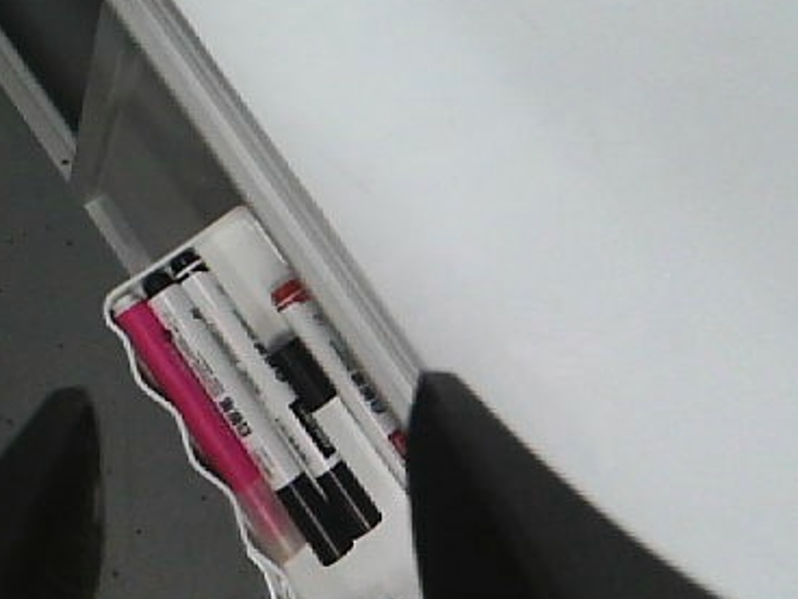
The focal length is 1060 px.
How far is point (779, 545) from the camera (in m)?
0.275
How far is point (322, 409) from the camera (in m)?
0.465
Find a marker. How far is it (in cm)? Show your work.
Location: (213, 437)
Edge pixels: (123, 296), (290, 555)
Size in pixels = √((290 - 123)² + (555 - 296)²) = 308 px
Physical size ≈ 13.1 cm
Depth = focal length · physical size / size in pixels = 1060 · 13.1 / 308 = 45.1 cm
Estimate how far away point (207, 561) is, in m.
1.094
